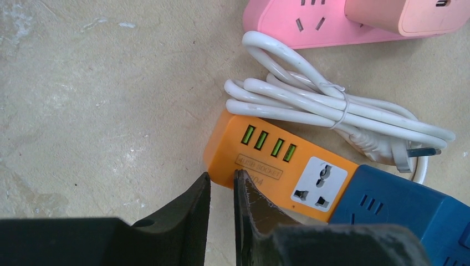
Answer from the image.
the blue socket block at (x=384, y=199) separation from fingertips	97 millimetres
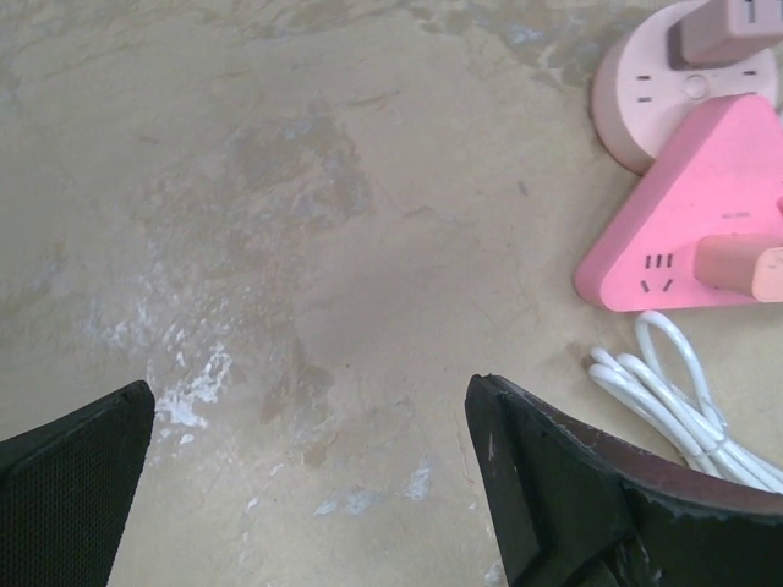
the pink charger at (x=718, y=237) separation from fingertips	254 millimetres
